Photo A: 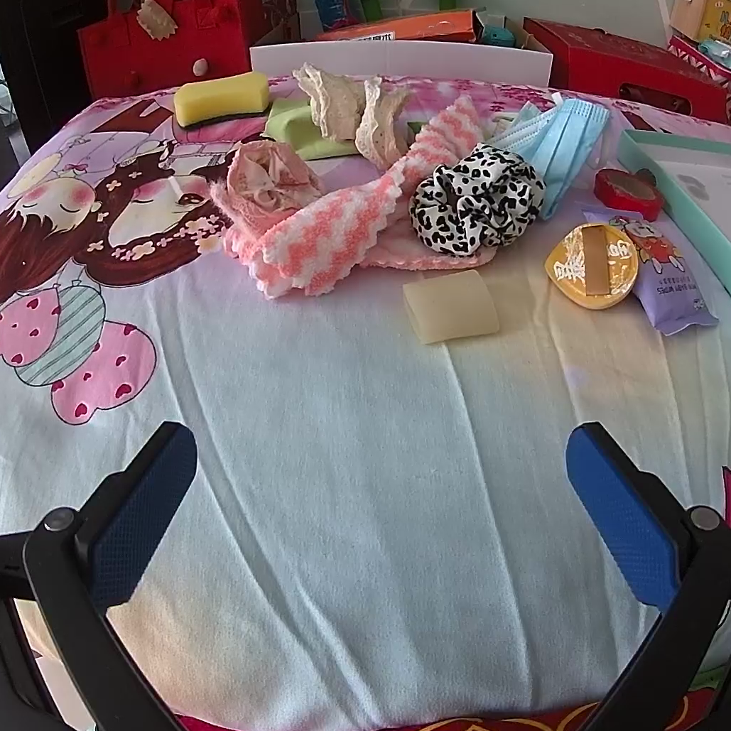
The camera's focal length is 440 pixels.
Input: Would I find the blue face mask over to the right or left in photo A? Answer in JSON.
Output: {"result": "right"}
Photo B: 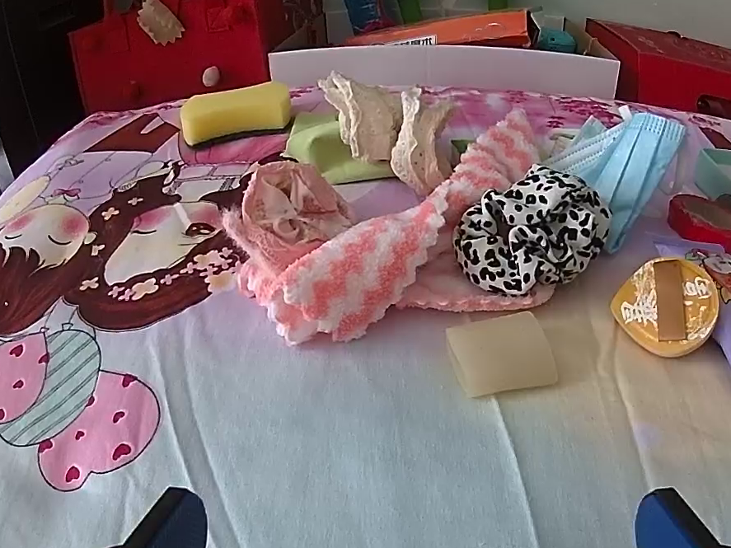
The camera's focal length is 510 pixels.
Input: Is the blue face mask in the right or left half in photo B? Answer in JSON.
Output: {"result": "right"}
